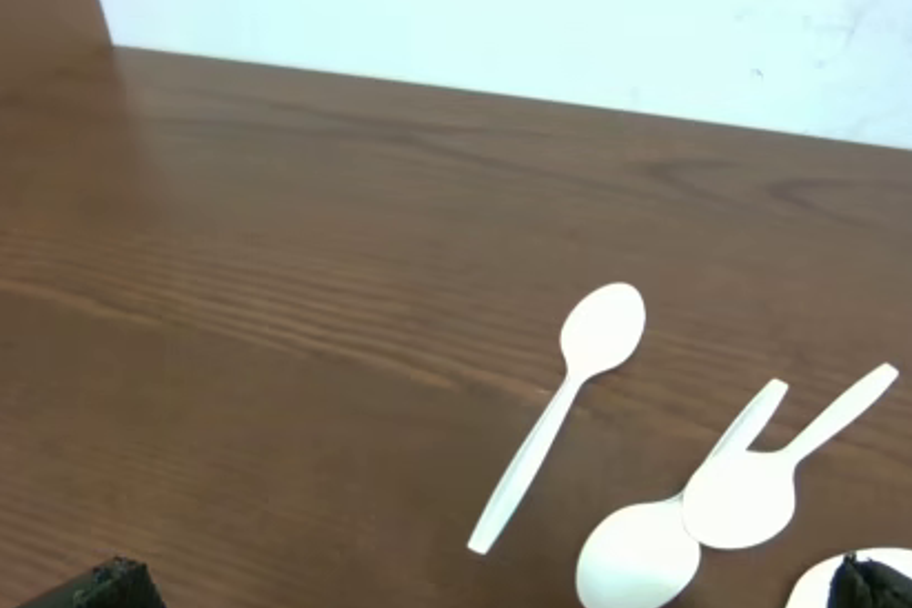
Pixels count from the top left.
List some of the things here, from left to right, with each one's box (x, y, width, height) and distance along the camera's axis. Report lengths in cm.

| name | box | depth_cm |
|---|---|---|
| white plastic spoon | [468, 284, 178, 271] | 35.2 |
| white plastic spoon | [681, 364, 218, 186] | 27.8 |

